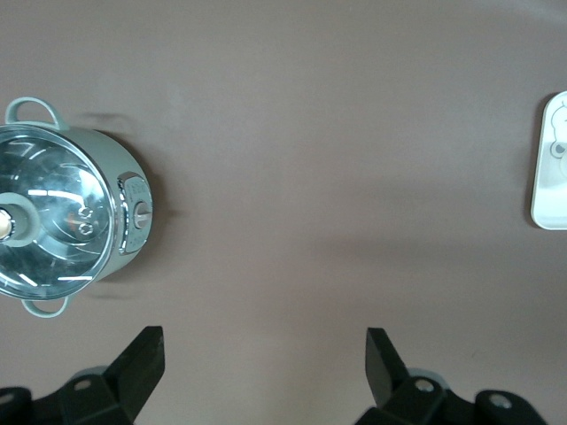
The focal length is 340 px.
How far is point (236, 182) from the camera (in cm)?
57.8
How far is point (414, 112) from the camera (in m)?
0.551
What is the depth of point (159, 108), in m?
0.560
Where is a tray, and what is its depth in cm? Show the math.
Location: (547, 190)
Edge pixels: (548, 101), (548, 229)
Span in pixels = 229 − 101 = 128 px
Actual span ≈ 20.7 cm
Depth = focal length × actual span ÷ span in pixels = 340 × 20.7 ÷ 128 = 55.0 cm
